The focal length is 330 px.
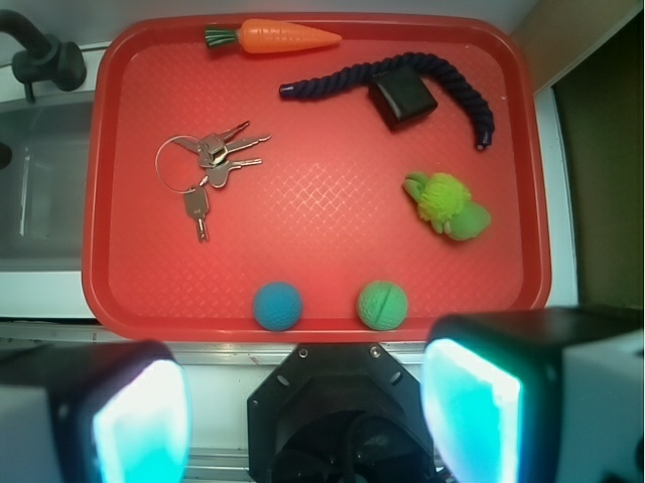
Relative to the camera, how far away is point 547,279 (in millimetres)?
283

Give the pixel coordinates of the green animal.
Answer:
(447,204)

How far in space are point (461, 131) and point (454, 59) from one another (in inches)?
2.97

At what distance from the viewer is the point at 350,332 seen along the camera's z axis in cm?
27.7

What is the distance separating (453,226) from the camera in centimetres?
27.4

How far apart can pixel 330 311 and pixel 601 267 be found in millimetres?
254

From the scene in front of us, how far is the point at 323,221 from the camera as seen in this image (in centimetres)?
29.8

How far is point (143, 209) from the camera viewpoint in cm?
29.8

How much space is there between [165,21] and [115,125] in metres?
0.111

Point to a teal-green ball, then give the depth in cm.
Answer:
[383,306], 25.6 cm

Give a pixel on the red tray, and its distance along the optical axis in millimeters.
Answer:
(112, 292), 292 millimeters

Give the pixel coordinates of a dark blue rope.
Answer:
(454, 86)

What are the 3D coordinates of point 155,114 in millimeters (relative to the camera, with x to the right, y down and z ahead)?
(-142, -125, 306)

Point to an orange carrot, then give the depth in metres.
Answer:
[277, 37], 0.294 metres

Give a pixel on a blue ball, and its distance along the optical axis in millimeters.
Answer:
[277,306], 262 millimeters

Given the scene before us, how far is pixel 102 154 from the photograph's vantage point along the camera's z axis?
0.964 ft

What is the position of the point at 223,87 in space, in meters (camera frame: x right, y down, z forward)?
(-0.078, -0.151, 0.308)

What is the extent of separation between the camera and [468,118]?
0.310m

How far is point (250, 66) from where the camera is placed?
31.0cm

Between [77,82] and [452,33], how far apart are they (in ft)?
1.217
